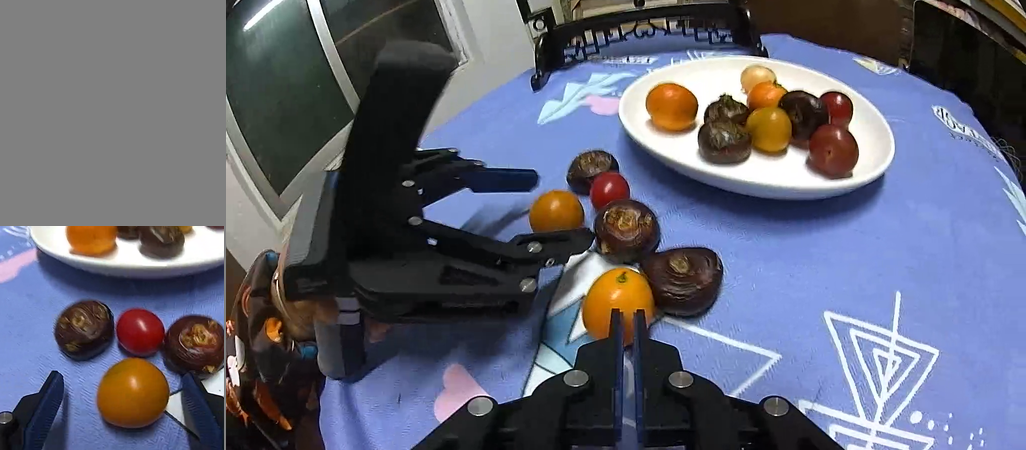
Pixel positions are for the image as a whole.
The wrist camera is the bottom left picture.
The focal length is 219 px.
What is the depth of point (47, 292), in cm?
18.6
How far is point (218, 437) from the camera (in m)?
0.07
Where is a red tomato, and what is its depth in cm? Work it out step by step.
Pixel: (141, 331)
Edge pixels: (116, 333), (165, 333)
Size in the image = 165 - 116 = 49 px
Actual size ~ 3.0 cm
Distance from the camera = focal length * actual size / size in the image = 219 * 3.0 / 49 = 13.4 cm
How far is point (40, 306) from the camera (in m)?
0.18
